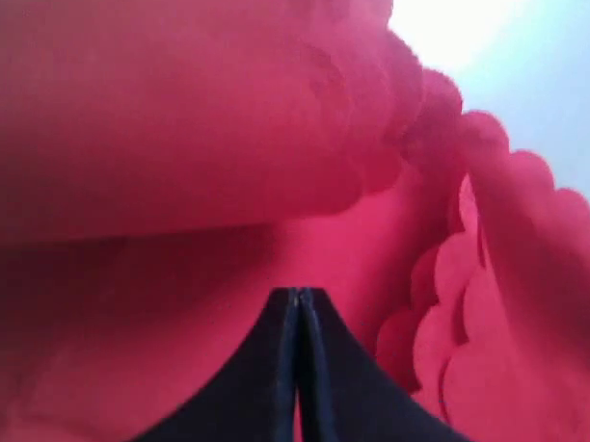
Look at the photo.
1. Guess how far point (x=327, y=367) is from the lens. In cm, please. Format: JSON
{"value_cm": 8.2}
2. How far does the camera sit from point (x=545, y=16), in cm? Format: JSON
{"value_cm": 34.0}
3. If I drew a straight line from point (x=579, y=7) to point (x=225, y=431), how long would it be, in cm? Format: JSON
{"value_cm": 42.6}
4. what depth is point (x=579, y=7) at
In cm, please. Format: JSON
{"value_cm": 36.4}
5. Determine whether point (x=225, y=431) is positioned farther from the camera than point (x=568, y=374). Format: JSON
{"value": false}
